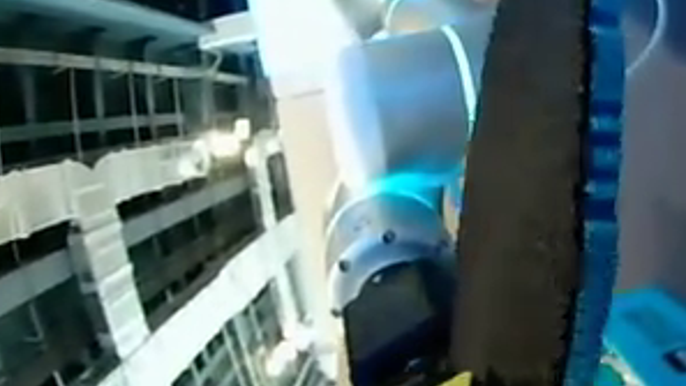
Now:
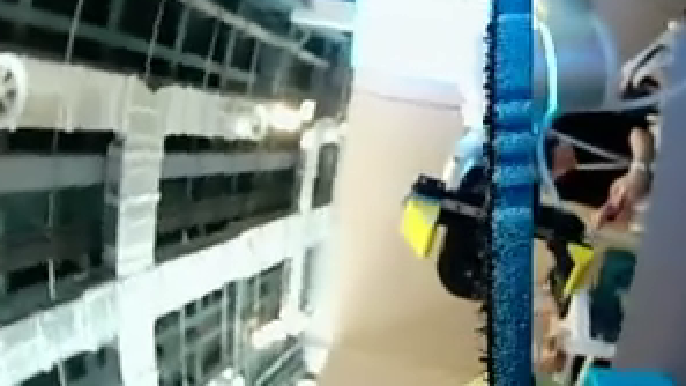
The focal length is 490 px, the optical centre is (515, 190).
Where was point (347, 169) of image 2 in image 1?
[296, 174]
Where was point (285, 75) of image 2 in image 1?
[210, 102]
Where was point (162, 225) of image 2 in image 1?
[144, 292]
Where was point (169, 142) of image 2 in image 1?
[123, 209]
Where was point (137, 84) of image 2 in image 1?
[73, 166]
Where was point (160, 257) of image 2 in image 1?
[153, 324]
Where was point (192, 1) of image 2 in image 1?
[100, 64]
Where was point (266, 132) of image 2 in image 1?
[211, 164]
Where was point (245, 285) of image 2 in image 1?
[242, 318]
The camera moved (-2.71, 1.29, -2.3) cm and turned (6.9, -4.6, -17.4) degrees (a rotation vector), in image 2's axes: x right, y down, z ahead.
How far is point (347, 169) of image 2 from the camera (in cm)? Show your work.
In image 1: (296, 174)
Lens distortion: too large to triangulate
Depth by eye ~ 245.9 cm
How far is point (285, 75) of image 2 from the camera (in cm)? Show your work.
In image 1: (210, 102)
Lens distortion: too large to triangulate
Depth by eye ~ 629.4 cm
